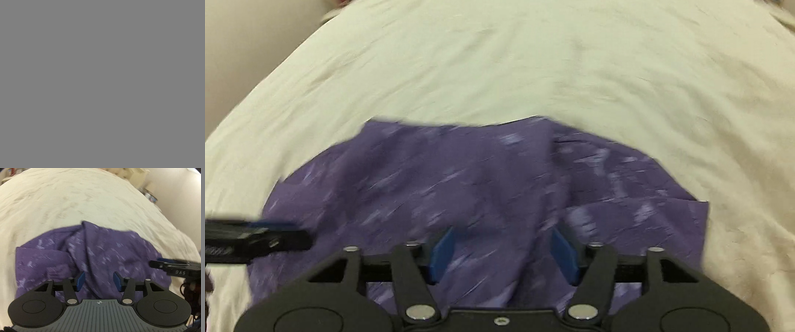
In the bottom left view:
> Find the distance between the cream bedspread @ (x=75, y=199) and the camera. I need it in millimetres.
It's 347 millimetres away.
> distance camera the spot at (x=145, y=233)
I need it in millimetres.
The spot at (x=145, y=233) sits about 398 millimetres away.
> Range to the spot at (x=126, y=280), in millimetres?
The spot at (x=126, y=280) sits about 99 millimetres away.
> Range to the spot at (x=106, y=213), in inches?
Looks like 14.5 inches.
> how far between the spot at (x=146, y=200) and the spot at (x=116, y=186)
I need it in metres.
It comes to 0.382 metres.
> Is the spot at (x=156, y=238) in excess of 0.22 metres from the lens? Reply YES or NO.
YES.
